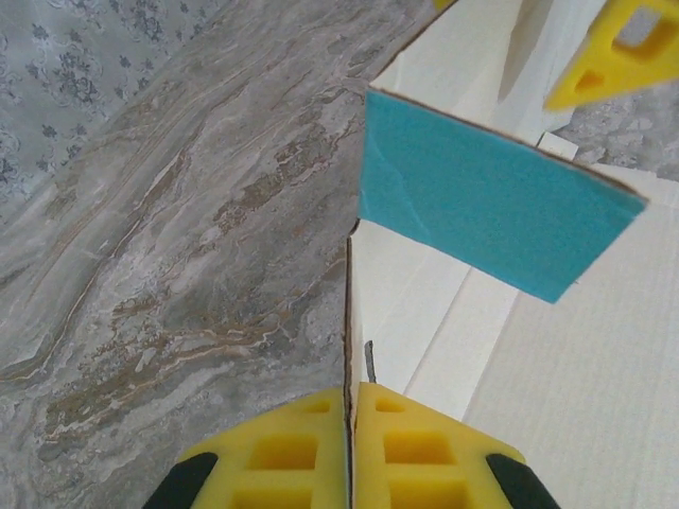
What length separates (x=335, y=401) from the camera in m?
0.081

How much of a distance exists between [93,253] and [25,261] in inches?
2.42

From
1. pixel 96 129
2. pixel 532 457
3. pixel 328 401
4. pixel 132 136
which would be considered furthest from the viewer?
pixel 96 129

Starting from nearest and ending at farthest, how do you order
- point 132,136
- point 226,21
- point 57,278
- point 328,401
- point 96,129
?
point 328,401, point 57,278, point 132,136, point 96,129, point 226,21

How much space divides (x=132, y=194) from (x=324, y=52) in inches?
8.93

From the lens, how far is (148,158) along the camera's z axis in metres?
0.368

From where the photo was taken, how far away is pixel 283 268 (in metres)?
0.269

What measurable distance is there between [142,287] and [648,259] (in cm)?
30.9

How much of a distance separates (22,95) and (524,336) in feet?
1.498

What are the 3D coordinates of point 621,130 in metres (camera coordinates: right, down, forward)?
(0.187, -0.084, 0.278)

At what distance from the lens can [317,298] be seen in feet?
0.823

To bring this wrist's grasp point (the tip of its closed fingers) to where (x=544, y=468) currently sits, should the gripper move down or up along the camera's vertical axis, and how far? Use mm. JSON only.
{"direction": "down", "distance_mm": 53}

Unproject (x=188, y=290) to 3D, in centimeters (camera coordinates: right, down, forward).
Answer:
(-10.3, 2.3, 27.4)

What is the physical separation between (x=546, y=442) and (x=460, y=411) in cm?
3.7

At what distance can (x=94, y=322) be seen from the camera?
0.899ft

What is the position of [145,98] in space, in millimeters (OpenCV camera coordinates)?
(-207, -164, 430)

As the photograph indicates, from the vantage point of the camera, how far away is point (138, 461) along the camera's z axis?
21.6 cm

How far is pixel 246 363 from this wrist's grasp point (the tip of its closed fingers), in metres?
0.156

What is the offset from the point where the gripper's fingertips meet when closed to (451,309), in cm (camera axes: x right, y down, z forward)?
(5.2, -0.8, 11.7)

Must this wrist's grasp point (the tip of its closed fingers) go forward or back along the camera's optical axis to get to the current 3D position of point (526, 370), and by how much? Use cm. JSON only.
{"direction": "forward", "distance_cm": 10.2}

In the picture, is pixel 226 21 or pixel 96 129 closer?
pixel 96 129

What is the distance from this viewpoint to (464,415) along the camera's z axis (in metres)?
0.186

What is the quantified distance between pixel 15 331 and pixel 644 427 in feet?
1.217

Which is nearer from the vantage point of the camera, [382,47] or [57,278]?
[57,278]

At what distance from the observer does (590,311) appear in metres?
0.209

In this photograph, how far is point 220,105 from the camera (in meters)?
0.393

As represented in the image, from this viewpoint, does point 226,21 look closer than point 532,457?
No
